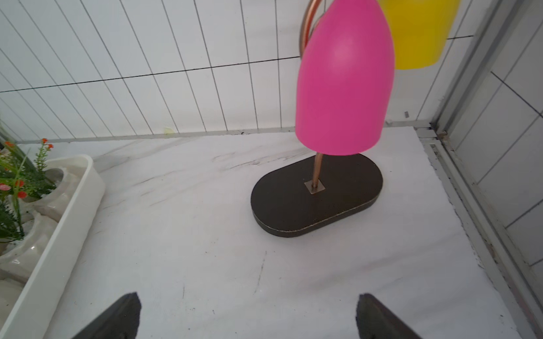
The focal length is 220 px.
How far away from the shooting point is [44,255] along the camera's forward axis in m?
0.262

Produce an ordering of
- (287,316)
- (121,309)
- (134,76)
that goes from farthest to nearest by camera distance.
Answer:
(134,76), (287,316), (121,309)

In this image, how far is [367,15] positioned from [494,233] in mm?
364

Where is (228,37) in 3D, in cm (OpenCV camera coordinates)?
(-8.1, -22.5, 40.9)

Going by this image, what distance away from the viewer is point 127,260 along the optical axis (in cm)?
32.7

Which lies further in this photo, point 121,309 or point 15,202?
point 15,202

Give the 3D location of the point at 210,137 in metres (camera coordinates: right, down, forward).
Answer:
(-0.148, -0.071, 0.514)

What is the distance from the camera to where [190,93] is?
19.09 inches

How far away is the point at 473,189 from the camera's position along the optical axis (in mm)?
404

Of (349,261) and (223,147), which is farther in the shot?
(223,147)

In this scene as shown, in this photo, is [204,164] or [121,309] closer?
[121,309]

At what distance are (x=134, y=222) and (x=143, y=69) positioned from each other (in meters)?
0.301

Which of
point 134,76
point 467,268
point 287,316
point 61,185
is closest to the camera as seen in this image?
point 287,316

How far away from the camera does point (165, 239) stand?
34.8cm

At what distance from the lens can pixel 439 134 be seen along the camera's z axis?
1.585 feet

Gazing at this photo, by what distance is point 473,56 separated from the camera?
404 mm

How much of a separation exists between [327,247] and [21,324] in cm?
39.7

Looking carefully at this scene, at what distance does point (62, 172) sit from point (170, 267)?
27.0 centimetres

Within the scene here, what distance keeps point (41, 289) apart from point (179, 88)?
40.1cm

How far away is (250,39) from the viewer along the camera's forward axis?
0.410 m

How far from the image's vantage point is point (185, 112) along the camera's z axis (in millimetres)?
517

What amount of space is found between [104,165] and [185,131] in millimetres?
205

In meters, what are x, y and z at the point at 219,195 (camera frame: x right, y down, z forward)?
(-0.100, 0.046, 0.401)
